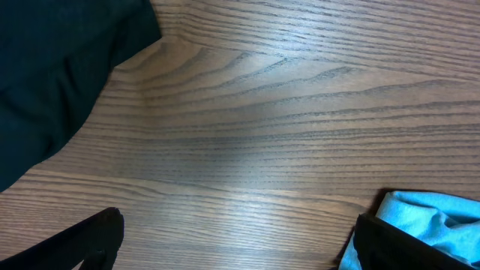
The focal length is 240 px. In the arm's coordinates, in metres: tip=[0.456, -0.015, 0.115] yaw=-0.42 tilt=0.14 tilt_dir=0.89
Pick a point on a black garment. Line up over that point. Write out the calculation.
Black garment: pixel (69, 38)
Going straight down, the gripper lands at: (234, 130)
Offset right in the picture ≈ -0.112 m
Offset up in the picture ≈ 0.072 m
Picture right, in the arm's axes = (cos(yaw), sin(yaw)) = (cos(-0.42), sin(-0.42)) = (0.913, -0.408)
Picture up, in the arm's axes = (-sin(yaw), cos(yaw)) = (0.408, 0.913)
Move = offset right * picture right + offset up * picture up = -0.112 * (0.913, -0.408) + 0.072 * (0.408, 0.913) = (-0.073, 0.111) m
Target = tip + move = (0.456, -0.015) + (-0.073, 0.111) = (0.383, 0.096) m
Length of the move = sqrt((-0.073)^2 + 0.111^2) = 0.133 m
Already lined up (within 0.02 m)? 0.133 >= 0.02, so no
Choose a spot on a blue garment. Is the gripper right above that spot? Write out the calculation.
Blue garment: pixel (437, 217)
Going straight down, the gripper lands at: (234, 130)
Offset right in the picture ≈ 0.183 m
Offset up in the picture ≈ -0.075 m
Picture right, in the arm's axes = (cos(yaw), sin(yaw)) = (cos(-0.42), sin(-0.42)) = (0.913, -0.408)
Picture up, in the arm's axes = (-sin(yaw), cos(yaw)) = (0.408, 0.913)
Move = offset right * picture right + offset up * picture up = 0.183 * (0.913, -0.408) + (-0.075) * (0.408, 0.913) = (0.136, -0.143) m
Target = tip + move = (0.456, -0.015) + (0.136, -0.143) = (0.592, -0.158) m
Length of the move = sqrt(0.136^2 + (-0.143)^2) = 0.197 m
Lined up (within 0.02 m)? 0.197 >= 0.02, so no
